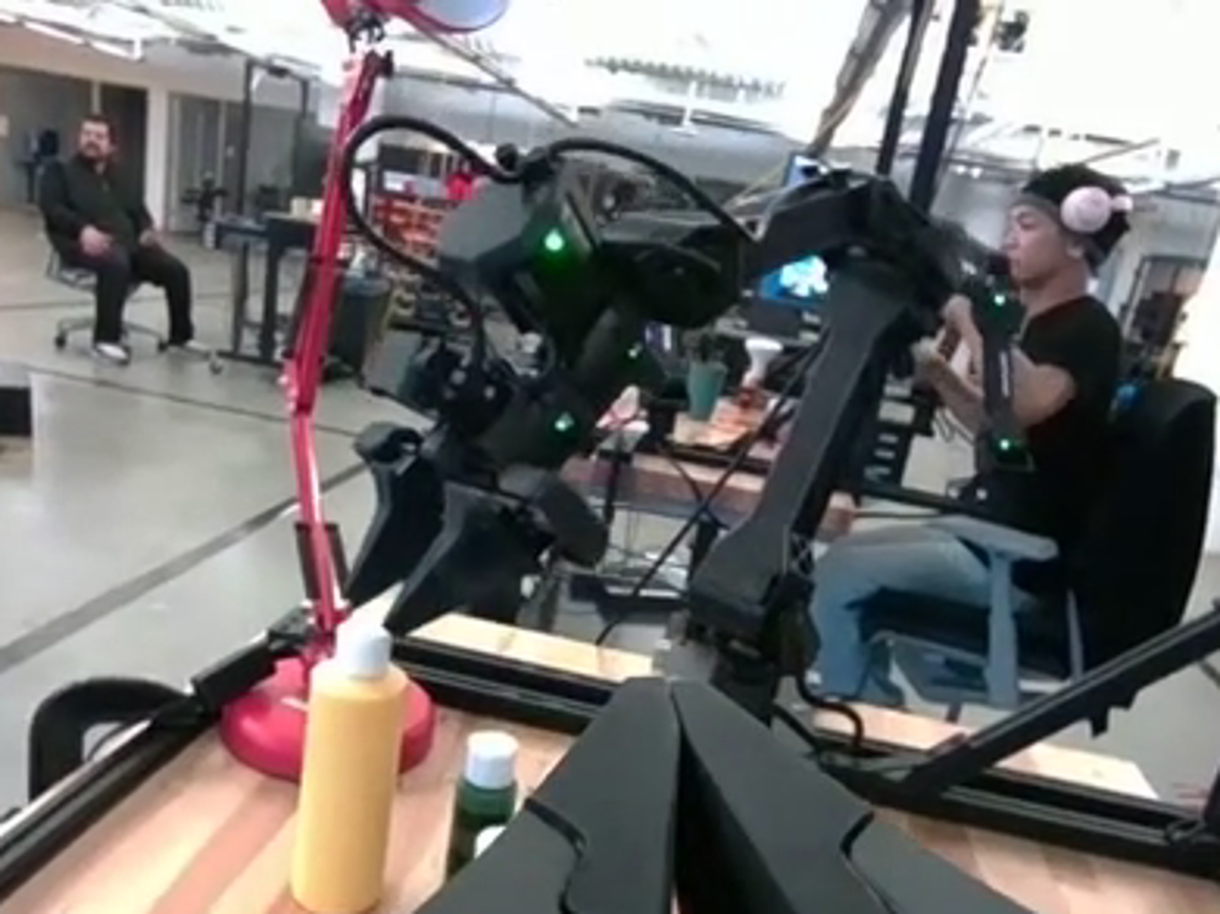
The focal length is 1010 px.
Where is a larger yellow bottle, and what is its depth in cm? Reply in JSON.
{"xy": [360, 687], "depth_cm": 51.9}
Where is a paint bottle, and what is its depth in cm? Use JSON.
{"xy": [485, 793], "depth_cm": 56.1}
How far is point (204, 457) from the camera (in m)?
4.89
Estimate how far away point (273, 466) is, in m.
4.98
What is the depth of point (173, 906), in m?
0.55
